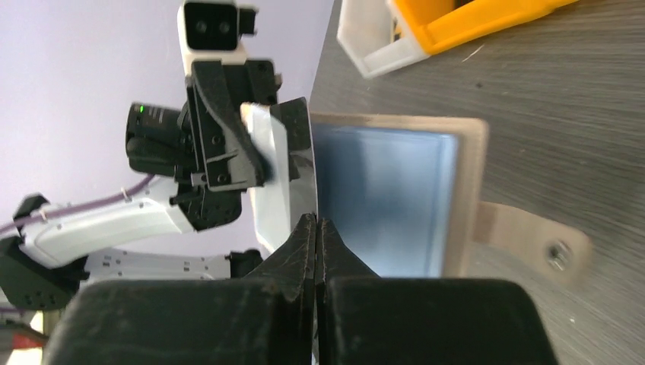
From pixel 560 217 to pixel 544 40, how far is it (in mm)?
135

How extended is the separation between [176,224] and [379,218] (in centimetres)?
29.7

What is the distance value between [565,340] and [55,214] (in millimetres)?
499

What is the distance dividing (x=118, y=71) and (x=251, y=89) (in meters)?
0.540

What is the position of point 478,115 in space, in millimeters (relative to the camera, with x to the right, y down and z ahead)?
(140, -61, 297)

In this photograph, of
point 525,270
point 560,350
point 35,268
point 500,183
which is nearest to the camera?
point 560,350

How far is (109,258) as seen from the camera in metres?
0.448

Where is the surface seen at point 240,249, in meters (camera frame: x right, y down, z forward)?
(-0.225, 0.178, 0.882)

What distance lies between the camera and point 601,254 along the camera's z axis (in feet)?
0.657

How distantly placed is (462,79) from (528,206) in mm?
142

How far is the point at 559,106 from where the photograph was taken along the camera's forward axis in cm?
23.3

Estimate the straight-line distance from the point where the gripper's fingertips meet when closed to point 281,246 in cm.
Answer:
5.1

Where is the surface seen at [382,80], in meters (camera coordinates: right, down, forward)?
(0.080, -0.143, 0.453)

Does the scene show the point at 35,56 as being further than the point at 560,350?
Yes

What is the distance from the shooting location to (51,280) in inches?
15.23

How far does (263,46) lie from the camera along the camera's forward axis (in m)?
0.701

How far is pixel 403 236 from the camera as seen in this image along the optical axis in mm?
153

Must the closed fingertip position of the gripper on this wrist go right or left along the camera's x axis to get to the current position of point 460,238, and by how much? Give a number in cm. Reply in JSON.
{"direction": "right", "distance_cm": 6.1}

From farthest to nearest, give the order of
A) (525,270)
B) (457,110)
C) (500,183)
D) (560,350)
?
(457,110)
(500,183)
(525,270)
(560,350)

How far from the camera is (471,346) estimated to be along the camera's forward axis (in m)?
0.030

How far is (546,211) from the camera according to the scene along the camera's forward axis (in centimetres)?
23.3

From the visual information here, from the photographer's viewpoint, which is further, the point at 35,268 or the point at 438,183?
the point at 35,268

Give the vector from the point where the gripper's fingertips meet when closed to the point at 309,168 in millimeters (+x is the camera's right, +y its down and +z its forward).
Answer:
(-5, -25, 24)

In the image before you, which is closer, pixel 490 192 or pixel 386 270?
pixel 386 270

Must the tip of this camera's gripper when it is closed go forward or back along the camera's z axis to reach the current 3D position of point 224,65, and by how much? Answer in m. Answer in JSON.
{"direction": "forward", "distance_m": 0.102}

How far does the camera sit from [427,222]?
0.144 metres

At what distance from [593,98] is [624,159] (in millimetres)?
45
